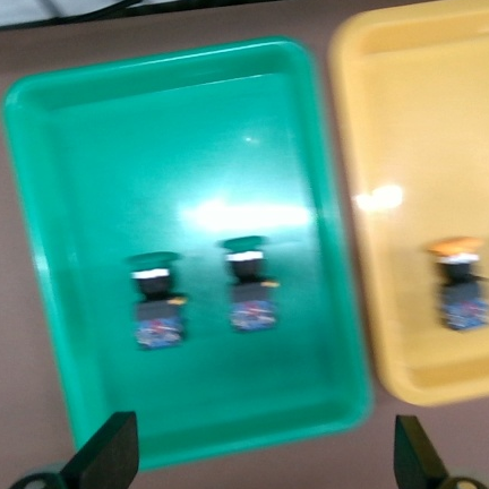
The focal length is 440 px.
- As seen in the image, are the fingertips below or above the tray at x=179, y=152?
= below
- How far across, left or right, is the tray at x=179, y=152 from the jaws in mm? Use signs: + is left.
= 91
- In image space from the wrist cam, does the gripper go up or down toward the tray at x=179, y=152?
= up
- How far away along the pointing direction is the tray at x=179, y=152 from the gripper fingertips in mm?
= 232
